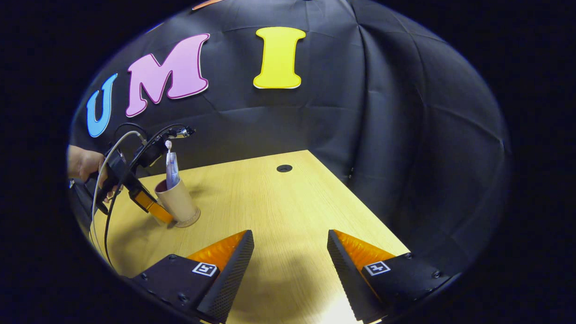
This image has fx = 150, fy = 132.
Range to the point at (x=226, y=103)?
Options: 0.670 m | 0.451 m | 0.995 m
0.451 m

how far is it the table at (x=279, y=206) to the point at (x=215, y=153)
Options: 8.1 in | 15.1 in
15.1 in

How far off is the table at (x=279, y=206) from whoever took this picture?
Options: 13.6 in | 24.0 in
13.6 in

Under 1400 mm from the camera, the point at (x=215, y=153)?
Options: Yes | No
Yes

